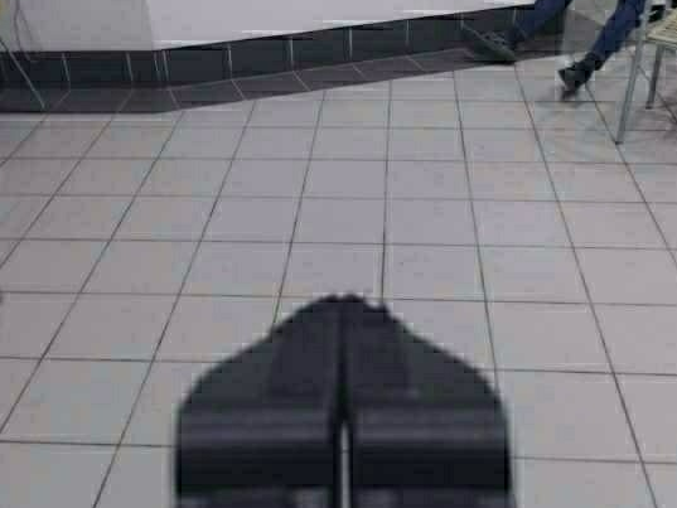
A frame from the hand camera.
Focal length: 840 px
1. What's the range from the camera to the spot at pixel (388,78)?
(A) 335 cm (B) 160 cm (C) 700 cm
A
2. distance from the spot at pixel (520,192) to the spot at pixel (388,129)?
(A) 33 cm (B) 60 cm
B
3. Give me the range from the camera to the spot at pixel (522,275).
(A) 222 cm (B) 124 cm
A
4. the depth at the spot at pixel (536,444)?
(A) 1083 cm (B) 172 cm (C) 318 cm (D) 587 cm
B
